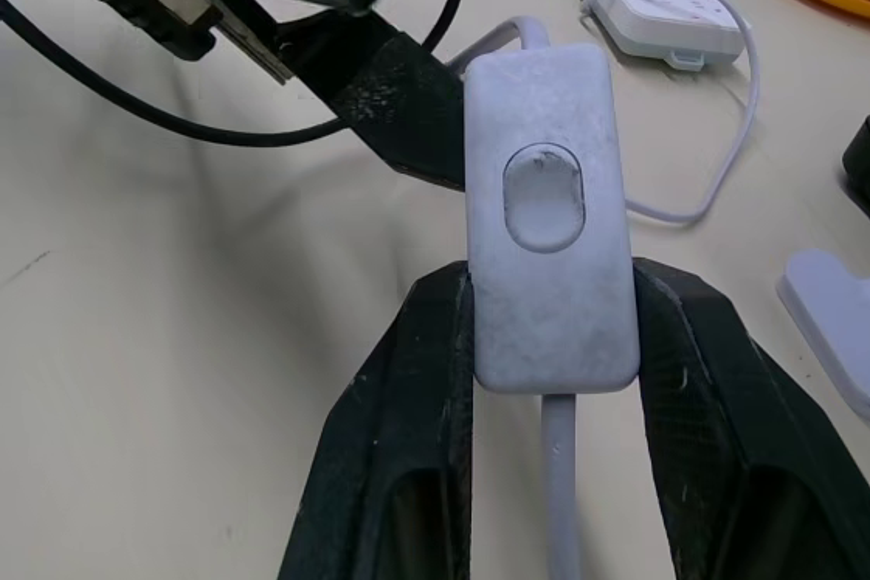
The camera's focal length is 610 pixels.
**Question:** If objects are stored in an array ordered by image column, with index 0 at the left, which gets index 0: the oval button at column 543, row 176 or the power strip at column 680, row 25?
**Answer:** The oval button.

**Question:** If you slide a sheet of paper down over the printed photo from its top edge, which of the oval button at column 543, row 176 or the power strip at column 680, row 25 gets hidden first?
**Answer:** The power strip.

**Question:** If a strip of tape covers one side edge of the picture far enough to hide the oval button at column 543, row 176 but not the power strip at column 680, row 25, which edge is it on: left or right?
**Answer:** Left.

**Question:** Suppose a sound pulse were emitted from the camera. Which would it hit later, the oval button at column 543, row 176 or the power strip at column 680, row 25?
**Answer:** The power strip.

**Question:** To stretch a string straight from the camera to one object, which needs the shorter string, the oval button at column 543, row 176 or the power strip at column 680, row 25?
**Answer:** The oval button.

